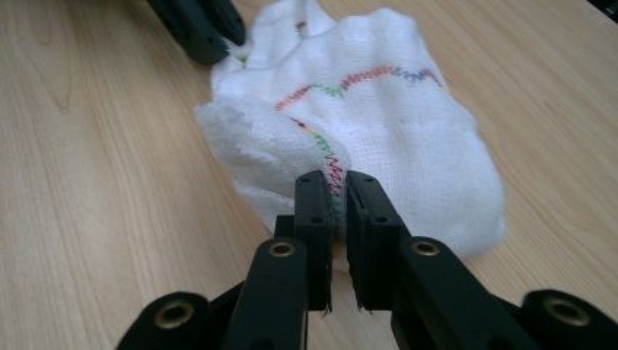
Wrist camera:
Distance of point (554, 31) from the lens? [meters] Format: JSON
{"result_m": 0.29}
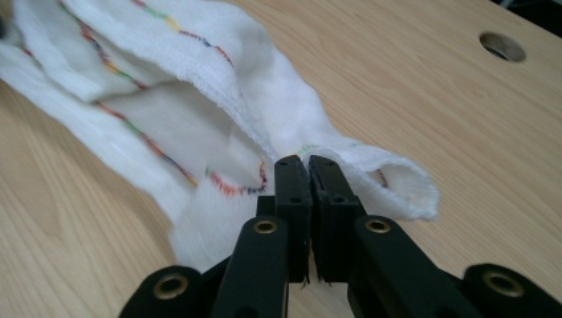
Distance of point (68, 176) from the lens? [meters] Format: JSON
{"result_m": 0.16}
